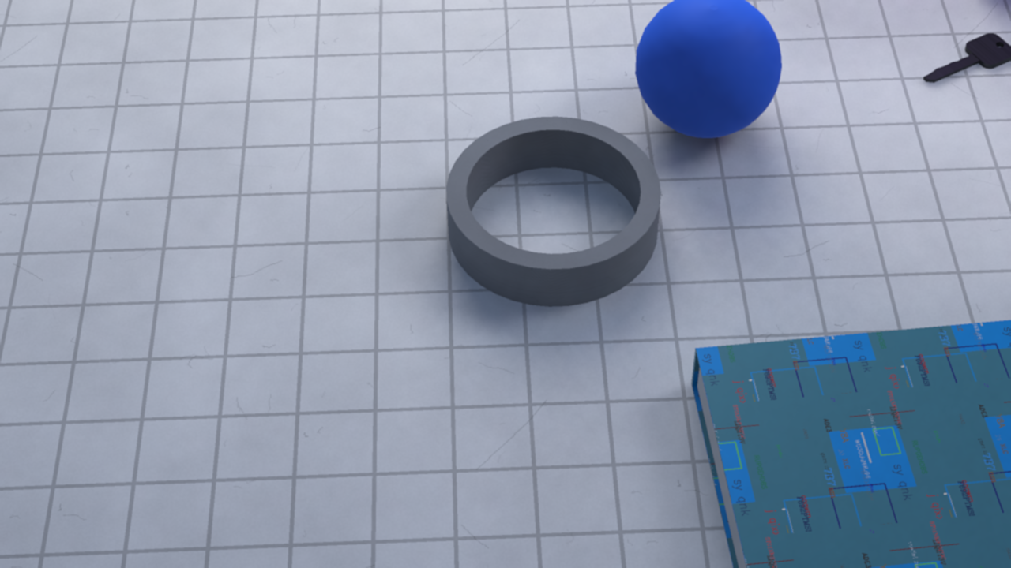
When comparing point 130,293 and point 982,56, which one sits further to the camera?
point 982,56

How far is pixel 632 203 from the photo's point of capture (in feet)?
2.507

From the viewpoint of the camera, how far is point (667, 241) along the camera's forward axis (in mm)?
752

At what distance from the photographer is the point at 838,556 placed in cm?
61.5

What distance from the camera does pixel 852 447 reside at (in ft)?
2.121

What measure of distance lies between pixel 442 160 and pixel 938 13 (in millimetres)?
267

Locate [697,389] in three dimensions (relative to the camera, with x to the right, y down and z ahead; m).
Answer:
(0.079, 0.043, 0.695)

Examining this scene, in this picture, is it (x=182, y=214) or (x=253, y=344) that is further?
(x=182, y=214)

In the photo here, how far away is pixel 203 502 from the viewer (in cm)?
66.2

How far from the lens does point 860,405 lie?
2.165ft

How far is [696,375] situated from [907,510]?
0.106m

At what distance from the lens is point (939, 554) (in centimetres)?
61.5

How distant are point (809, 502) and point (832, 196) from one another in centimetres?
18.7

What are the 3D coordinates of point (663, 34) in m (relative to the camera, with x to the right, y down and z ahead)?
(0.070, -0.111, 0.757)

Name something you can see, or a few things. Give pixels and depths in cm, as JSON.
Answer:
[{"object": "ball", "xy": [708, 66], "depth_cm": 74.6}]

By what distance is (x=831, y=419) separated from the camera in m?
0.656

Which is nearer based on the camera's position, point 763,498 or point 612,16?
point 763,498

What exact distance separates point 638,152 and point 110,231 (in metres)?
0.238
